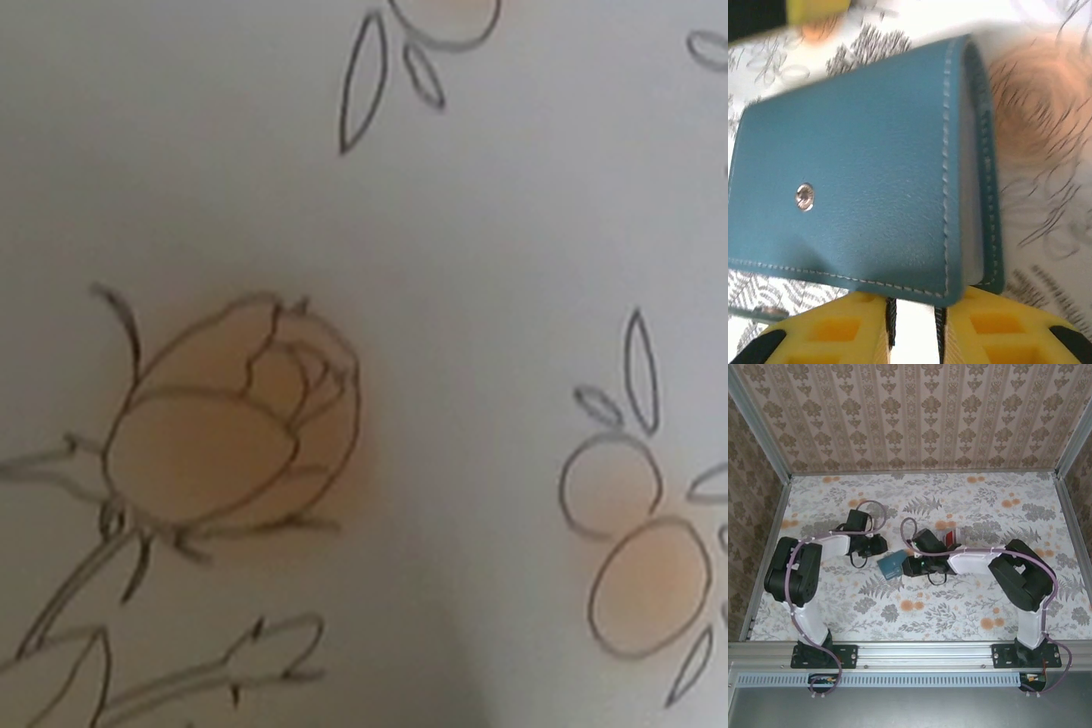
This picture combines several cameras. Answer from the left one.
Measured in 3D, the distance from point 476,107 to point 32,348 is 4 centimeters.
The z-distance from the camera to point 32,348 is 8 centimeters.
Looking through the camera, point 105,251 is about 8 centimeters away.
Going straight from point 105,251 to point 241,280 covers 1 centimeter.
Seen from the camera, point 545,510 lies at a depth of 10 centimeters.
